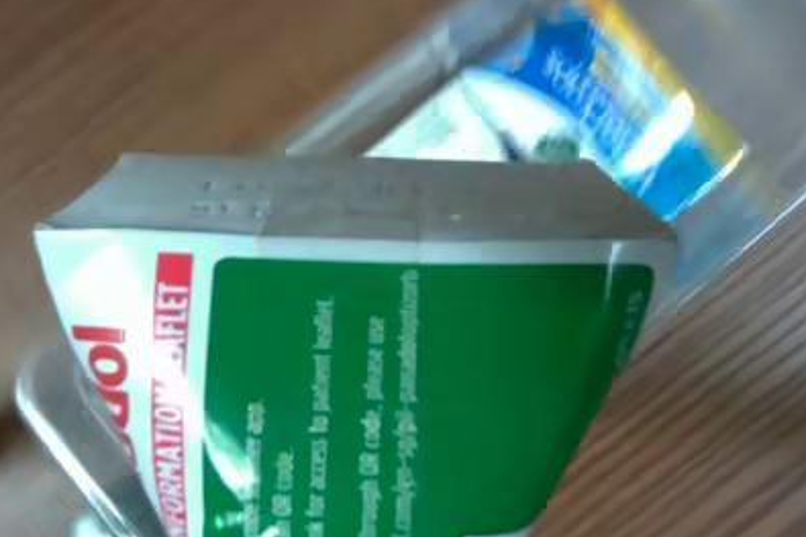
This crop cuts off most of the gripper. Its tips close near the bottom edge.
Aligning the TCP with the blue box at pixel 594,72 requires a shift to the right.
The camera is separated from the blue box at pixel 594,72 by 30.0 cm.
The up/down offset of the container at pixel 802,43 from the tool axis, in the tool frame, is 3.7 cm up.
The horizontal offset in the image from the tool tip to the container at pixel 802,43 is 23.2 cm to the right.
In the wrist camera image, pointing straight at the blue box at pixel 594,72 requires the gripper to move up.
